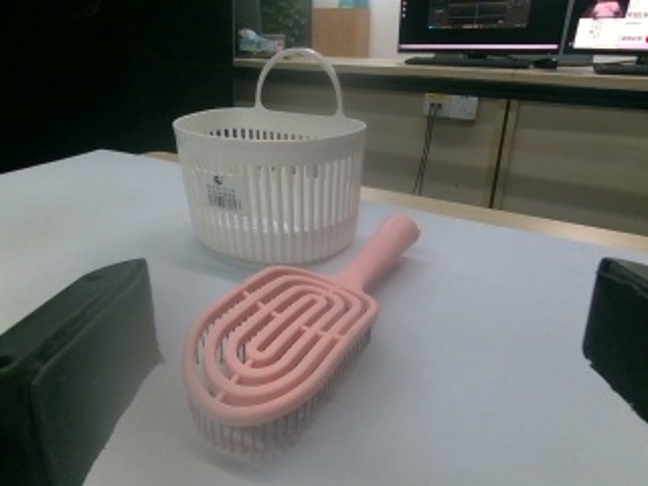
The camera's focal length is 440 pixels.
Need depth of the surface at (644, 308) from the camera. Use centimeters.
7 cm
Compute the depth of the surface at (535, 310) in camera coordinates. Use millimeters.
285 mm
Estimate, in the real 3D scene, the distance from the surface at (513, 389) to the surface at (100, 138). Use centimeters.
174 cm
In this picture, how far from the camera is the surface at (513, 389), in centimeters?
22 cm
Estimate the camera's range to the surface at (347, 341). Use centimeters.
21 cm
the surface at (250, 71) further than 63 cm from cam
yes
